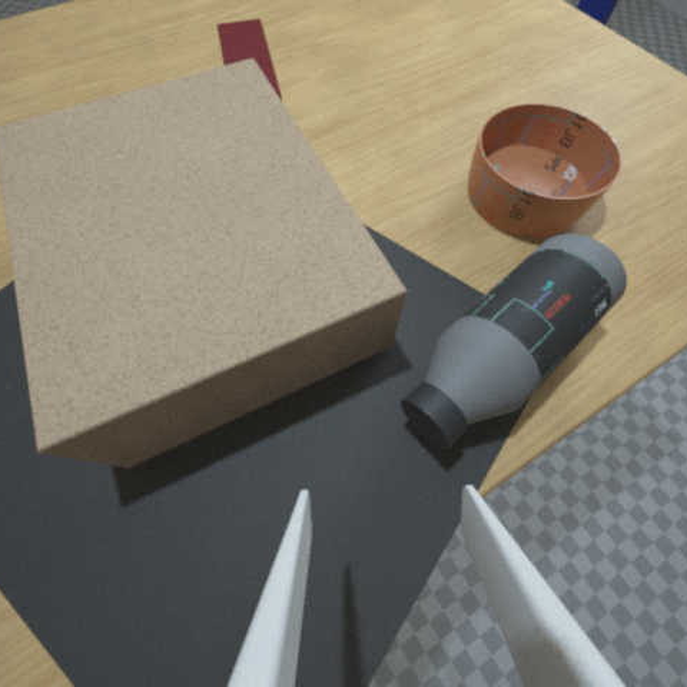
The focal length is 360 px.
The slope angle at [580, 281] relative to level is 9°.
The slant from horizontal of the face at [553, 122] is 88°.
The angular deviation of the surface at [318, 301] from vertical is 90°.
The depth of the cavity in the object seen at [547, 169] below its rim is 30 mm.
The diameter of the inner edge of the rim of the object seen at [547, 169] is 87 mm.
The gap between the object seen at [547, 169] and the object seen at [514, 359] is 28 mm.
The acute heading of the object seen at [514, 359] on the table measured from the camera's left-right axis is 42°.
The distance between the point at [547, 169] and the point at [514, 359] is 187 mm.
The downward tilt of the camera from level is 66°.
